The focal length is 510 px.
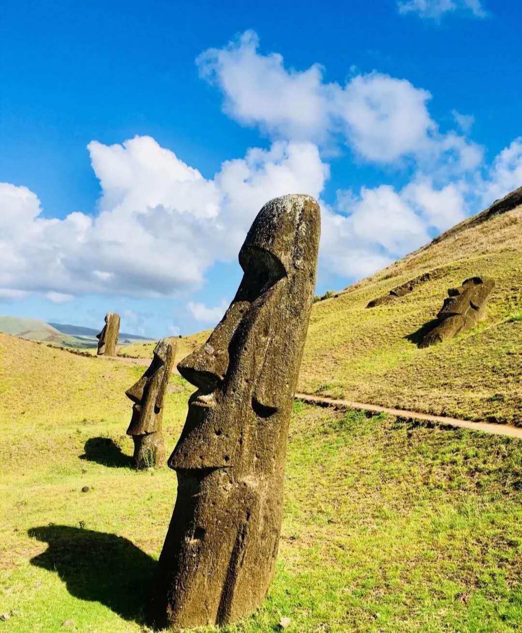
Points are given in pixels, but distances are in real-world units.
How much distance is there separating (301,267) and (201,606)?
15.8ft

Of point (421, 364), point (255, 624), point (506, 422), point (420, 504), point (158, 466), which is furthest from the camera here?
point (421, 364)

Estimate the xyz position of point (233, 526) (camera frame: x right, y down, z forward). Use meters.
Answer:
(-0.37, 2.83, 6.91)

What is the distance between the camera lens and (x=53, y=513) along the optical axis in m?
11.3

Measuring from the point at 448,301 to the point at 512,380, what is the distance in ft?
42.6

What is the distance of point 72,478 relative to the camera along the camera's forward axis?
16.2 meters

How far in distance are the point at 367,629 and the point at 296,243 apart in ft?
17.0

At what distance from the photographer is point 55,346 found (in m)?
35.5

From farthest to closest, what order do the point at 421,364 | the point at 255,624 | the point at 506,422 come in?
the point at 421,364 > the point at 506,422 > the point at 255,624

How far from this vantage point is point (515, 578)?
23.4 ft

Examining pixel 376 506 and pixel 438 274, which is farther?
pixel 438 274

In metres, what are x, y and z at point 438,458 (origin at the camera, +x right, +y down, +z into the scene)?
(4.45, 3.56, 12.80)

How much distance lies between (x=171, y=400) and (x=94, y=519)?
52.8ft

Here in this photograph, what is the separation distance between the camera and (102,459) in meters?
18.8

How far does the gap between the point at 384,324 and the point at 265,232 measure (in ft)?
92.3

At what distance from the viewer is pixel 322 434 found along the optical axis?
1798cm

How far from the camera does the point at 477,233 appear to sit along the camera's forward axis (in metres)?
65.1

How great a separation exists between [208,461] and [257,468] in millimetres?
721

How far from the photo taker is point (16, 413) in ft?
77.2

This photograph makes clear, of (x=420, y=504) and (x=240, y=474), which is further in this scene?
(x=420, y=504)

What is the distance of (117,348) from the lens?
51156mm

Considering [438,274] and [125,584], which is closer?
[125,584]

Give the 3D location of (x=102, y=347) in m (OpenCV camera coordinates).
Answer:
(-11.98, 2.32, 38.66)
